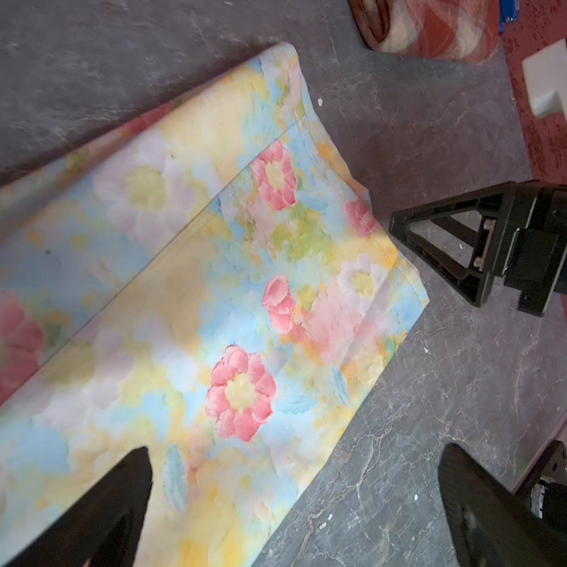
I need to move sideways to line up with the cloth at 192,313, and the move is 5.7 cm left.
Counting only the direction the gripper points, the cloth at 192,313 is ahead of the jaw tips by 9.5 cm.
